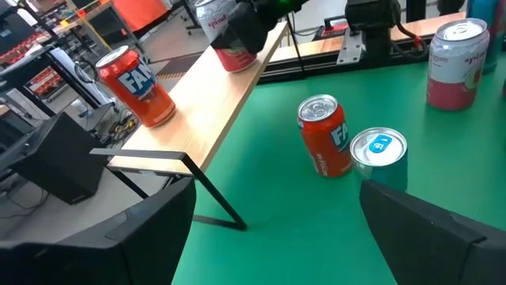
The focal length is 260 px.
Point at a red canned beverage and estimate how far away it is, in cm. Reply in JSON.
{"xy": [322, 123], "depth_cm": 33.5}
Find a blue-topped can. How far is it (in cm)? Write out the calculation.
Position in the image: (378, 146)
Endpoints: (353, 159), (407, 159)
Apparent size = 407 − 353 = 54 px
Real size ≈ 5.0 cm
Depth = focal length × real size ÷ apparent size = 260 × 5.0 ÷ 54 = 24.1 cm
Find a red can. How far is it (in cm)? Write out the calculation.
Position in the image: (127, 75)
Endpoints: (121, 100), (153, 74)
Apparent size = √((153 − 121)² + (100 − 74)²) = 41 px
Real size ≈ 6.2 cm
Depth = focal length × real size ÷ apparent size = 260 × 6.2 ÷ 41 = 39.3 cm
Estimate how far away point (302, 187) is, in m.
0.42
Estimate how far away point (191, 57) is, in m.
3.72
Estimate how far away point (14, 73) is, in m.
2.52
